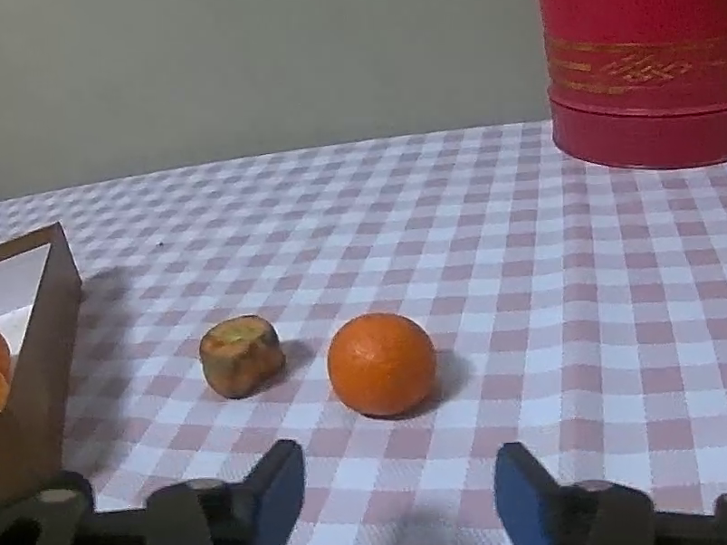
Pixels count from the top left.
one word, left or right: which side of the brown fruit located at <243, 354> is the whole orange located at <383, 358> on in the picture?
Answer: right
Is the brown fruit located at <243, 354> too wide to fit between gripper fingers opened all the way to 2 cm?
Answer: Yes.
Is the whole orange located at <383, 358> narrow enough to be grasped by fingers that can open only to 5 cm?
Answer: Yes.
